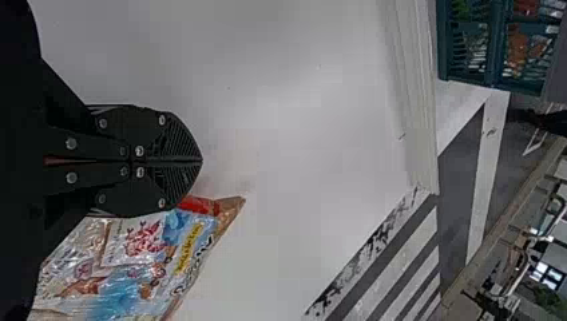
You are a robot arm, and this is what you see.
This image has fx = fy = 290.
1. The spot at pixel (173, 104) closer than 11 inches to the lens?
Yep.
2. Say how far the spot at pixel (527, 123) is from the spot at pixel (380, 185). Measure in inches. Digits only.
193.0
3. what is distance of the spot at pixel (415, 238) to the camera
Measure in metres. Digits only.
2.981
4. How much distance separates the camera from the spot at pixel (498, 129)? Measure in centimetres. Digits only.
329.2
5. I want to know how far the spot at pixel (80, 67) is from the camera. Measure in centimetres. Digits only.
16.6
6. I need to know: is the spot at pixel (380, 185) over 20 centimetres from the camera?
Yep.
